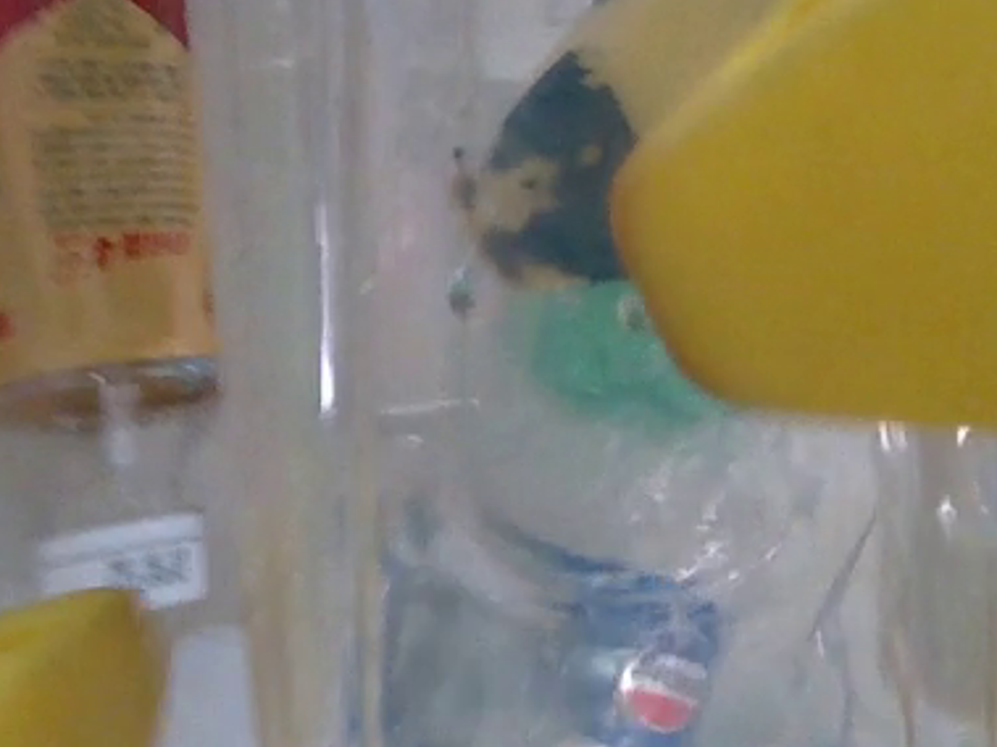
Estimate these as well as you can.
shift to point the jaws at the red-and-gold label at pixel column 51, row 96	10.5cm left; 1.3cm up
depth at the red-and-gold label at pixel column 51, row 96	19.9cm
